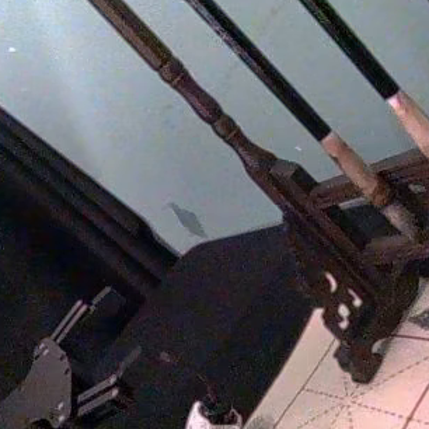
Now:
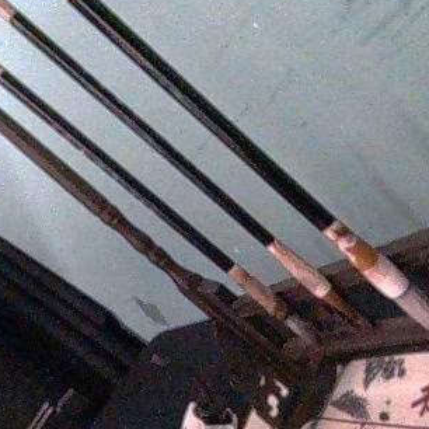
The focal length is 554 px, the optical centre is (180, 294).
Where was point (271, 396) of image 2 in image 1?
[342, 305]
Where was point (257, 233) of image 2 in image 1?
[377, 80]
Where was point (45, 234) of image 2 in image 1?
[78, 127]
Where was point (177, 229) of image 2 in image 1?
[264, 79]
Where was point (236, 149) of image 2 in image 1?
out of view
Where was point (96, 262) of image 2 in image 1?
[132, 161]
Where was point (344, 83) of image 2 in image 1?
out of view
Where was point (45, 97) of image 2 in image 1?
out of view
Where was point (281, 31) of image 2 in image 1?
out of view
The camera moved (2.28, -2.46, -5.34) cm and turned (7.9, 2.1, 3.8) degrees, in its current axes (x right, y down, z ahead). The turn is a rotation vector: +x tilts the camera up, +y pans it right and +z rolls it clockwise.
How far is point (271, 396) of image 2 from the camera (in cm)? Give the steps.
Match in image 1: (342, 305)
Lens distortion: small
Corrected for the turn = (342, 305) rotated by (-7.9, -2.1, -3.8) degrees = (325, 371)
Parallax in x = 325 - 271 = 54 px
Pixels from centre = 325 - 180 = 145 px
Depth = (focal length · move right - pixels from centre · move ahead) / parallax = (554 · 2.28 - 145 · (-5.34)) / 54 = (1263.12 - (-774.3)) / 54 = 2037.42 / 54 = 37.7 cm
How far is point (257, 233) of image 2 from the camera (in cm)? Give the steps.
Match in image 1: (377, 80)
Lens distortion: small
Corrected for the turn = (377, 80) rotated by (-7.9, -2.1, -3.8) degrees = (335, 155)
Parallax in x = 335 - 257 = 78 px
Pixels from centre = 335 - 180 = 155 px
Depth = (focal length · move right - pixels from centre · move ahead) / parallax = (554 · 2.28 - 155 · (-5.34)) / 78 = (1263.12 - (-827.7)) / 78 = 2090.82 / 78 = 26.8 cm
